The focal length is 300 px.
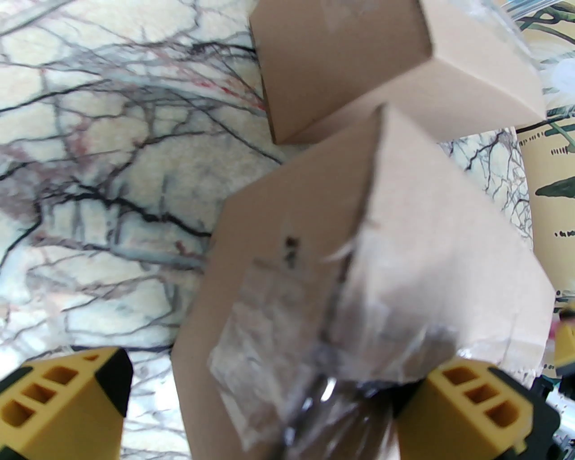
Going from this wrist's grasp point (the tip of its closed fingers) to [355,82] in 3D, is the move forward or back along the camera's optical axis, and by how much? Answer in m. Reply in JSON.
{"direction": "forward", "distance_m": 0.048}

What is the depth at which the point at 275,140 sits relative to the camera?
23.7 centimetres

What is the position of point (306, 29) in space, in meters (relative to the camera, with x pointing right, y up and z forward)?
(0.029, 0.121, 0.160)

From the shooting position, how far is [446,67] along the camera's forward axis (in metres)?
0.10

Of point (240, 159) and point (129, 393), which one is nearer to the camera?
point (129, 393)

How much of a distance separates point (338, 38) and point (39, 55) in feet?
0.79

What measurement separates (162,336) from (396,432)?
0.17 meters

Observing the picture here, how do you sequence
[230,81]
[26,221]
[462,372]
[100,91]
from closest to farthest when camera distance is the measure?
1. [462,372]
2. [26,221]
3. [100,91]
4. [230,81]

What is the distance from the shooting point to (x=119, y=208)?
19.4 cm

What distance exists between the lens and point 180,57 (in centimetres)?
21.5

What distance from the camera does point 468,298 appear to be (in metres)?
0.08

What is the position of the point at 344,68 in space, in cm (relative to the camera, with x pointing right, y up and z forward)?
(4.6, 8.3, 14.4)

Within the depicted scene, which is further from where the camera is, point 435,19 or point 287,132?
point 287,132

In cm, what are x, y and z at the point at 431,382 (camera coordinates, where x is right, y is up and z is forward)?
(4.8, -4.5, 6.3)

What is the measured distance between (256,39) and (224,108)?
0.07 m

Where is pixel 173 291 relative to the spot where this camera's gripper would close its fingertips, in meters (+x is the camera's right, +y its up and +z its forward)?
(-0.057, -0.004, 0.111)

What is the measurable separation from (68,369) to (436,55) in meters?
0.17

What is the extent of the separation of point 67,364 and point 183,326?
0.411 ft

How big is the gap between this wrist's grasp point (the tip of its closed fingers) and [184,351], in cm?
9.0

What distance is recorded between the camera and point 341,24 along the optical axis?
131mm

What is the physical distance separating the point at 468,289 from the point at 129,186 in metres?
0.21

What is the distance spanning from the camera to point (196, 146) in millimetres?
216

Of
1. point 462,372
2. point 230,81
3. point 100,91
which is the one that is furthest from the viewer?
point 230,81

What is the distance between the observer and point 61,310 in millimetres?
173

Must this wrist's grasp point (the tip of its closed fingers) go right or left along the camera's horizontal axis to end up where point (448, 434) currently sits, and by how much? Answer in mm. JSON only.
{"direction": "right", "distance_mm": 54}

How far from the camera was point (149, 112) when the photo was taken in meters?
0.20
